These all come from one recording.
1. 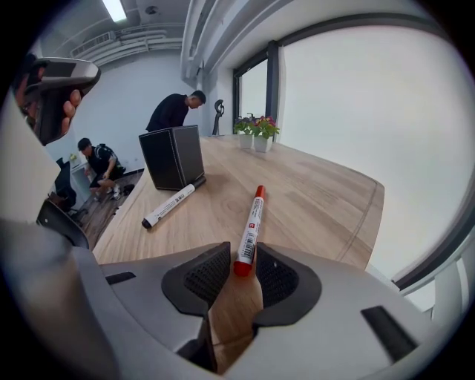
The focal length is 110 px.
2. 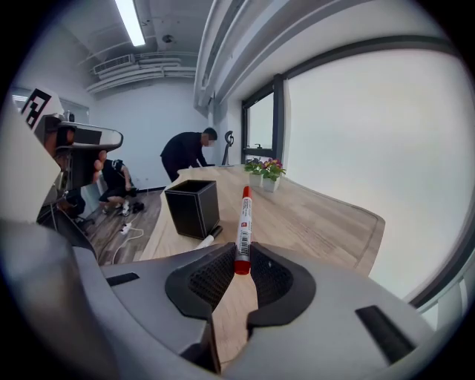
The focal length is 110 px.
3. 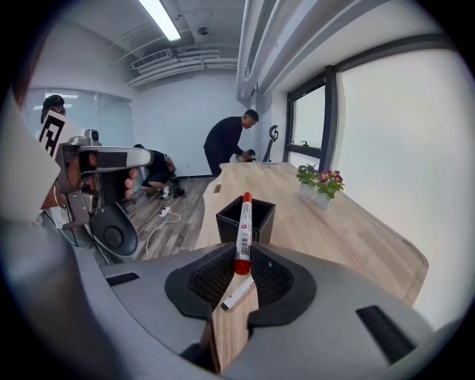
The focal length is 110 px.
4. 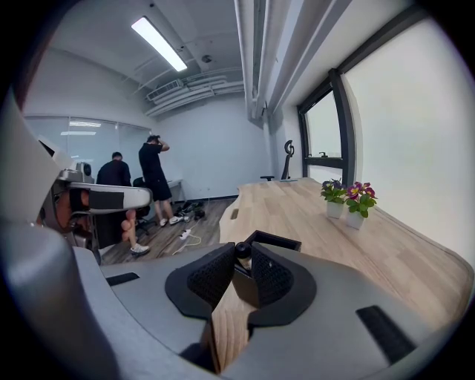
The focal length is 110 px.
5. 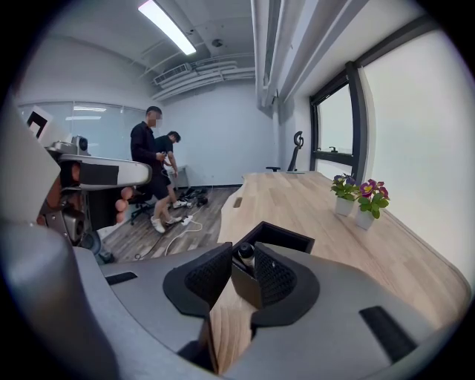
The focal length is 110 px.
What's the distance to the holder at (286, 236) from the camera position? 15.3 centimetres
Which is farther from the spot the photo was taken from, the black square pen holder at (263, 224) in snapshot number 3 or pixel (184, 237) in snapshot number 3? pixel (184, 237) in snapshot number 3
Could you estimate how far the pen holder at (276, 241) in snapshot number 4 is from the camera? 17.9 centimetres
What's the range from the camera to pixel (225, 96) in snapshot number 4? 236.9 centimetres
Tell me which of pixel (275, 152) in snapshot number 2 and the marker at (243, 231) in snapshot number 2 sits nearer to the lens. the marker at (243, 231) in snapshot number 2
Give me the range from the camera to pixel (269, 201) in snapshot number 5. 51.0 centimetres
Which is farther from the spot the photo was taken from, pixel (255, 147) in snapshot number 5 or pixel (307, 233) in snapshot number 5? pixel (255, 147) in snapshot number 5
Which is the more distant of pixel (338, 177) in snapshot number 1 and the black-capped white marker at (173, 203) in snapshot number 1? pixel (338, 177) in snapshot number 1
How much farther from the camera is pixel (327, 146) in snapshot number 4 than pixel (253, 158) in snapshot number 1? 70.1 centimetres
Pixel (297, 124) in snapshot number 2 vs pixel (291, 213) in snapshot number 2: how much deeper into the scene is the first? 58.8 centimetres
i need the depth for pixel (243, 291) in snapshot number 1 7.7 centimetres
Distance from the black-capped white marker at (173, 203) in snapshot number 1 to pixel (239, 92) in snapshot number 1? 199.0 centimetres
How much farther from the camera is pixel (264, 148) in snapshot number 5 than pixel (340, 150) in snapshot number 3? 180.2 centimetres
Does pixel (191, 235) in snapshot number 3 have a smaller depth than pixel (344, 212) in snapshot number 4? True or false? false
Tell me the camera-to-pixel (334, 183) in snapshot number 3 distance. 34.1 centimetres
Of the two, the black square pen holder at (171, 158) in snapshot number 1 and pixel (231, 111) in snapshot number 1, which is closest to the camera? the black square pen holder at (171, 158) in snapshot number 1
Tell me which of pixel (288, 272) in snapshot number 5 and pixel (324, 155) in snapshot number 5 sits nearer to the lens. pixel (288, 272) in snapshot number 5
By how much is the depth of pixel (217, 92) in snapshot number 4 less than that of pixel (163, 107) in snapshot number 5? 38.2 centimetres
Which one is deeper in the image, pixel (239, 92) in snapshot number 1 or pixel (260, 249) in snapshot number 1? pixel (239, 92) in snapshot number 1
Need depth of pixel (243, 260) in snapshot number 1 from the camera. 10.2 centimetres
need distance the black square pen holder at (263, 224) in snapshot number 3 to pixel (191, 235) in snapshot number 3 130.3 centimetres
